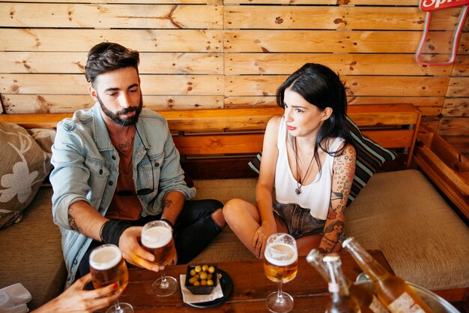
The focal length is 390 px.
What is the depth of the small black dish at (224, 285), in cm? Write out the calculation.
Edges: (226, 271), (196, 307)
Actual size ≈ 16.7 cm
Size in pixels = sqrt((226 - 196)^2 + (307 - 271)^2) = 47 px
Depth = focal length * actual size / size in pixels = 390 * 16.7 / 47 = 138.6 cm
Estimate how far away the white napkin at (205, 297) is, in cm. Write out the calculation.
Edges: (180, 288), (221, 288)
Actual size ≈ 14.4 cm
Size in pixels = 221 - 180 = 41 px
Depth = focal length * actual size / size in pixels = 390 * 14.4 / 41 = 137.0 cm
